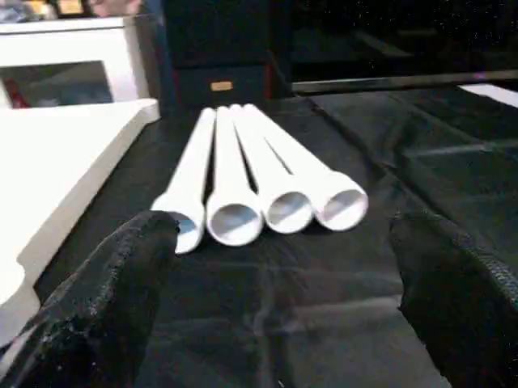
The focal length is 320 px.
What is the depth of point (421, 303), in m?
0.08
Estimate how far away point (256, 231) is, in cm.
31.7
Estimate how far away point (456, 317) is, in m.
0.07
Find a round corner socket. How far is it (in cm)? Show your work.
Pixel: (235, 216)
Endpoints: (206, 219), (262, 218)
Span in the image = √((262 − 206)² + (219 − 218)²) = 56 px
Real span ≈ 5.5 cm
Distance from the camera = focal length × real span / span in the image = 320 × 5.5 / 56 = 31.4 cm
